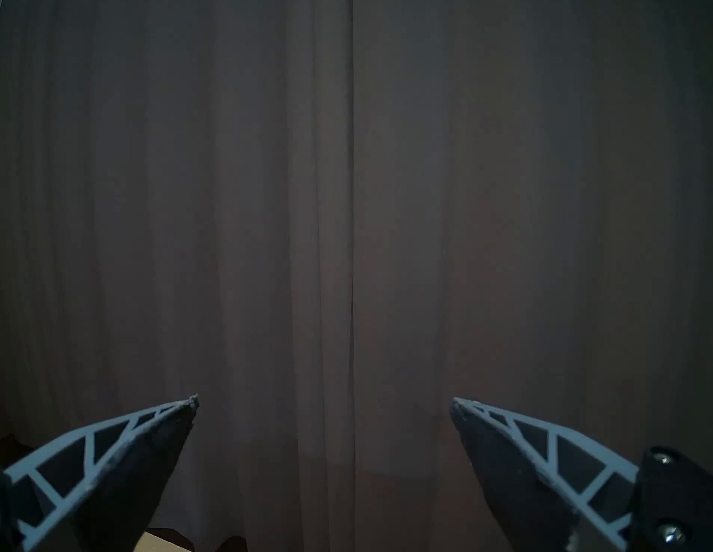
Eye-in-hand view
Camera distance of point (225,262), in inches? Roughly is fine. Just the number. 31
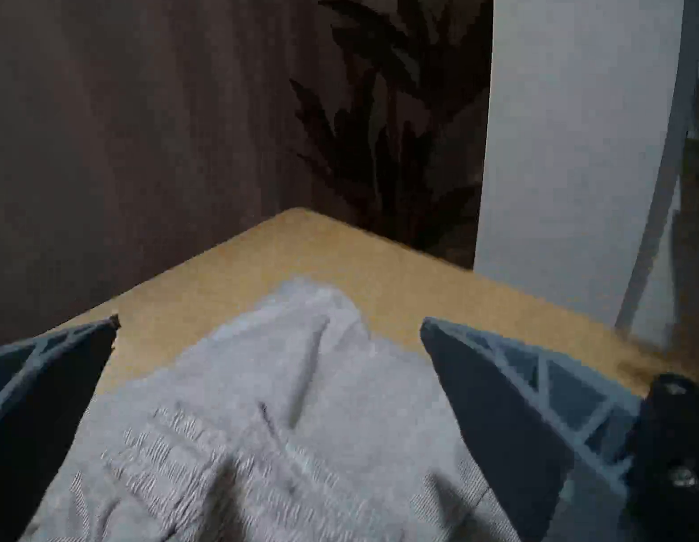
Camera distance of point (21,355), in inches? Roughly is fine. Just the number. 3
